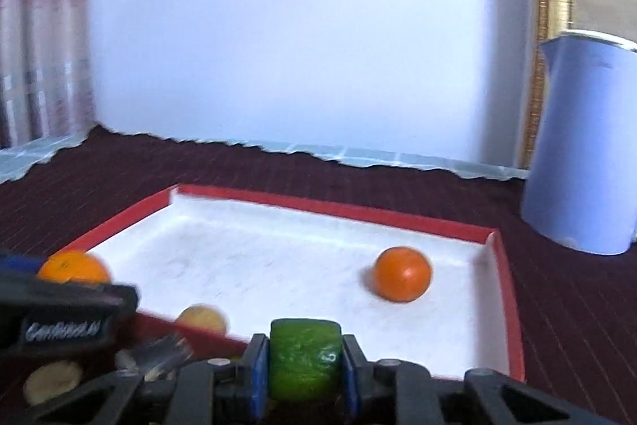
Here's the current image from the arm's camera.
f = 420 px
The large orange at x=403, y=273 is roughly 4 centimetres across.
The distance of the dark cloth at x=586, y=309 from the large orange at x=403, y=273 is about 16 centimetres.
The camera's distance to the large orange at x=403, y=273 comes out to 28 centimetres.
